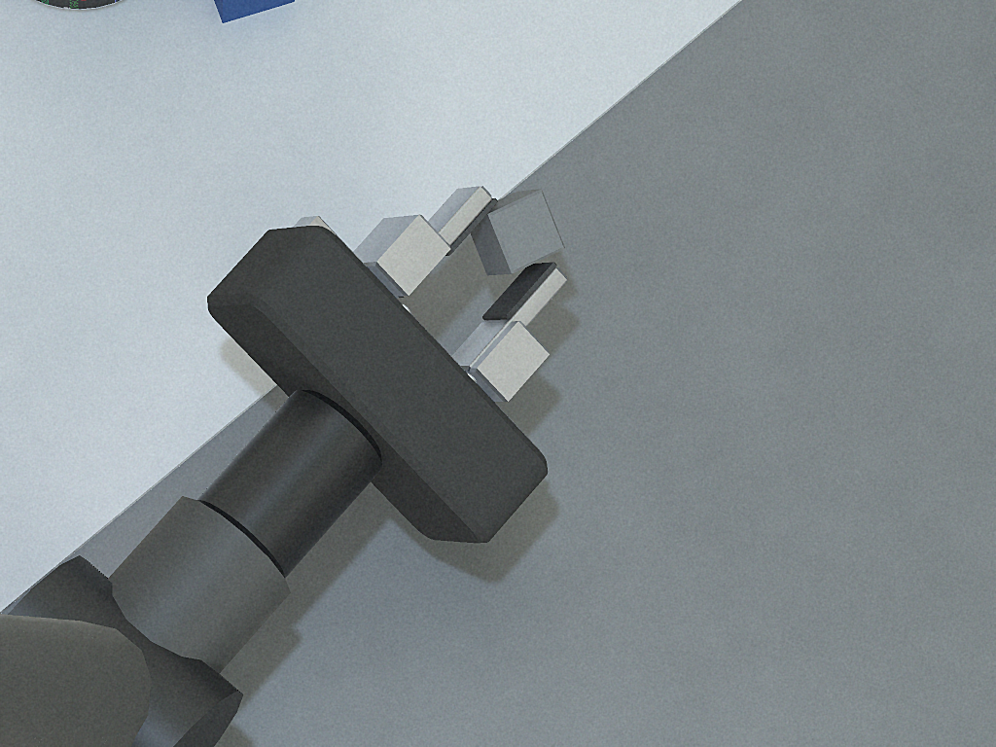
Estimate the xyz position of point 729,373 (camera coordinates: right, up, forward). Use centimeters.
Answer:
(8.6, 0.0, 158.6)

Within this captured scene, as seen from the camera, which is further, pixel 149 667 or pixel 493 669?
pixel 493 669

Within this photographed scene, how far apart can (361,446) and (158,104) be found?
204 mm

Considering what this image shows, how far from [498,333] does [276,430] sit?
0.089 meters

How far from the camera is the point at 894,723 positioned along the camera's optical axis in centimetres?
154.6

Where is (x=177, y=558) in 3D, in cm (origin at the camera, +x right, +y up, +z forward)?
(-10.8, -6.2, 143.9)

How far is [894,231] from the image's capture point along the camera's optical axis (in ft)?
5.280

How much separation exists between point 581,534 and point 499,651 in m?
0.054

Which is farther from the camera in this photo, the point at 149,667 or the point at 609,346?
the point at 609,346

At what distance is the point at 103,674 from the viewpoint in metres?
1.361

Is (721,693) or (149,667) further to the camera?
(721,693)

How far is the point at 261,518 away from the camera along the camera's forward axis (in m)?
1.451

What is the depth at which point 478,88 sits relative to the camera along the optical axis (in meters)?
1.614

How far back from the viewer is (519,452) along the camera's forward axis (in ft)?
4.861

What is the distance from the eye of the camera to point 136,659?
1.412 metres

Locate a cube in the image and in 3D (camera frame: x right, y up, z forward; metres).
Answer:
[516,233], at (0.007, 0.049, 1.500)

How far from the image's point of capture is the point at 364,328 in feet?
4.782

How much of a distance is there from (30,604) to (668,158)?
0.331 m
